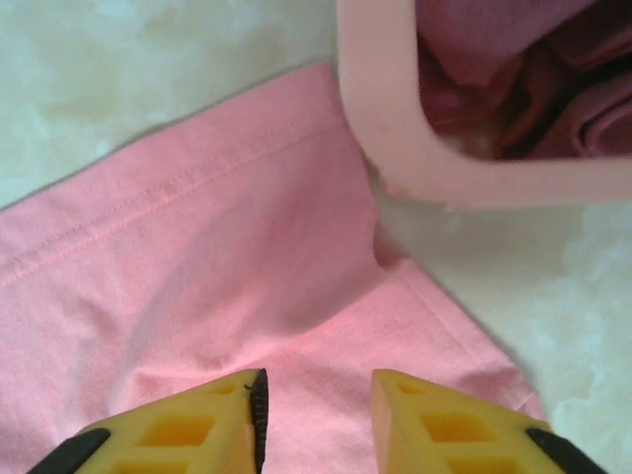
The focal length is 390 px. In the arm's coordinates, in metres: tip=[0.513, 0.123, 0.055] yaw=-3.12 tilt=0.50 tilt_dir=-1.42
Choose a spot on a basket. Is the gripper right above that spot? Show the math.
Basket: pixel (395, 148)
Going straight down, the gripper lands at: (326, 347)
Error right in the picture ≈ 0.014 m
Error up in the picture ≈ 0.047 m
Picture right, in the arm's axes = (cos(yaw), sin(yaw)) = (cos(-3.12), sin(-3.12)) = (-1.000, -0.022)
Picture up, in the arm's axes = (-sin(yaw), cos(yaw)) = (0.022, -1.000)
Move = error right * picture right + error up * picture up = 0.014 * (-1.000, -0.022) + 0.047 * (0.022, -1.000) = (-0.013, -0.047) m
Goal = tip + move = (0.513, 0.123) + (-0.013, -0.047) = (0.500, 0.076) m
Distance to move = sqrt((-0.013)^2 + (-0.047)^2) = 0.049 m
Lined up (within 0.02 m)? 0.049 >= 0.02, so no
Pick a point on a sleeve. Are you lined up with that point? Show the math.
Sleeve: pixel (197, 247)
Going straight down, the gripper lands at: (326, 347)
Error right in the picture ≈ -0.045 m
Error up in the picture ≈ 0.036 m
Picture right, in the arm's axes = (cos(yaw), sin(yaw)) = (cos(-3.12), sin(-3.12)) = (-1.000, -0.022)
Picture up, in the arm's axes = (-sin(yaw), cos(yaw)) = (0.022, -1.000)
Move = error right * picture right + error up * picture up = -0.045 * (-1.000, -0.022) + 0.036 * (0.022, -1.000) = (0.046, -0.035) m
Goal = tip + move = (0.513, 0.123) + (0.046, -0.035) = (0.559, 0.088) m
Distance to move = sqrt(0.046^2 + (-0.035)^2) = 0.058 m
Lined up (within 0.02 m)? 0.058 >= 0.02, so no
